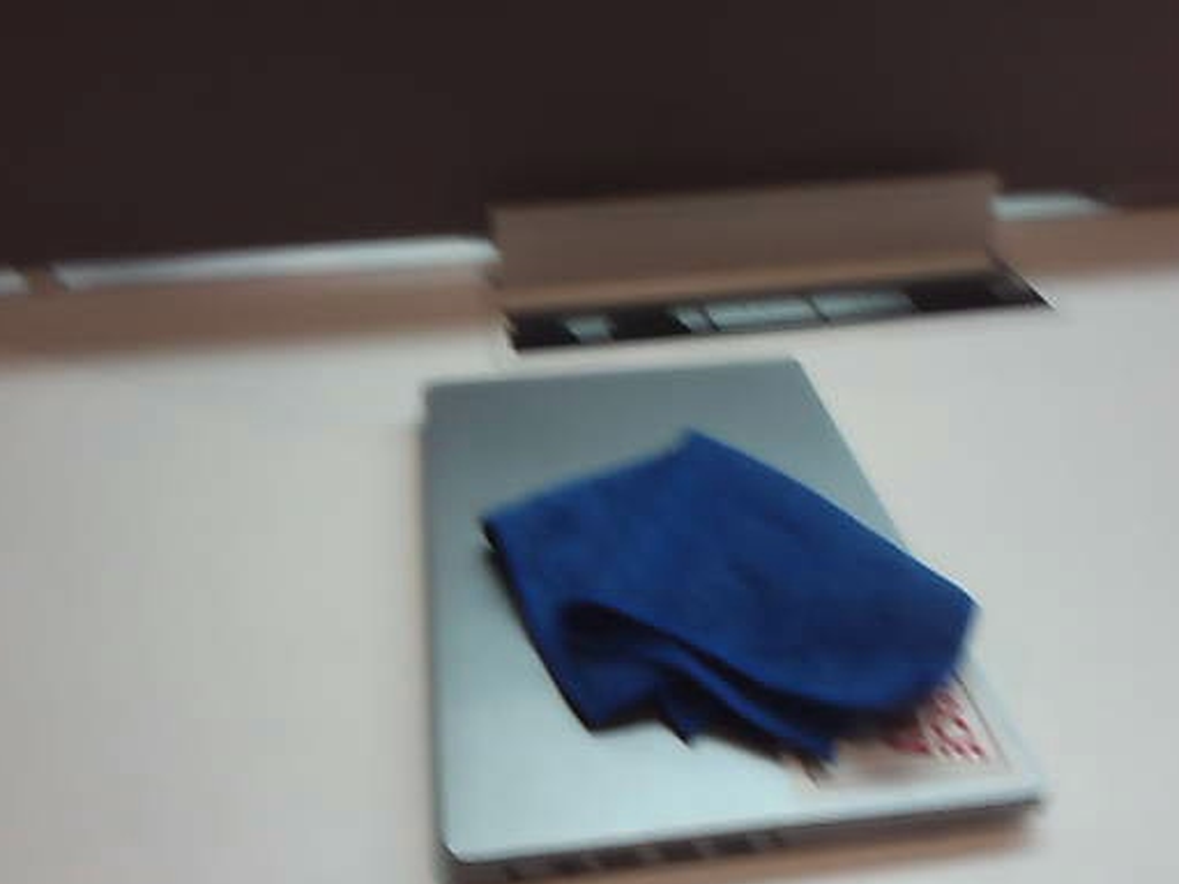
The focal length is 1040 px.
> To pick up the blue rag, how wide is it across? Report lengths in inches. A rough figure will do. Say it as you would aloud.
six inches
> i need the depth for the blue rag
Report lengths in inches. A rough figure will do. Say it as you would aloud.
seventeen inches
